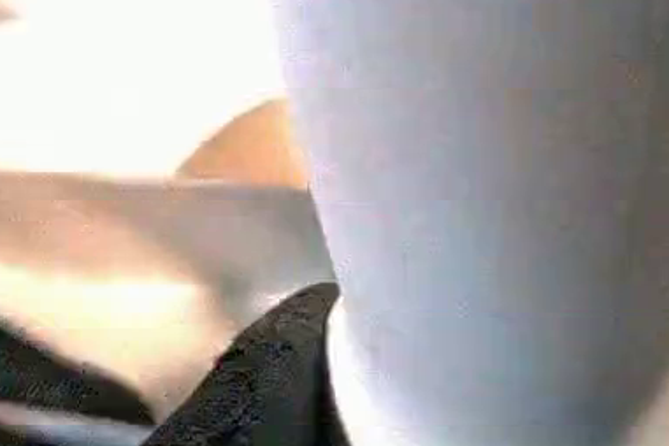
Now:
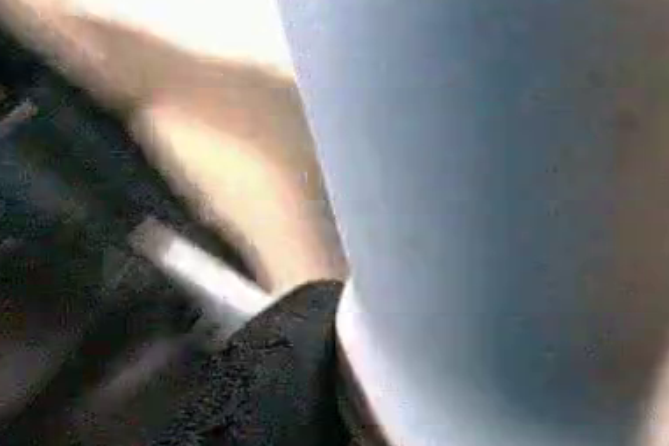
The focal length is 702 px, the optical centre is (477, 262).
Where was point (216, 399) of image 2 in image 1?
on the gripper
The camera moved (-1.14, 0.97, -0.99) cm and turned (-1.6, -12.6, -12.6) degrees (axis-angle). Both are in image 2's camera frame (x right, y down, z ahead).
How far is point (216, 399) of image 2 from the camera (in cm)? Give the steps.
Match in image 1: it moves with the camera, so can't triangulate
Estimated depth ≈ 7.3 cm
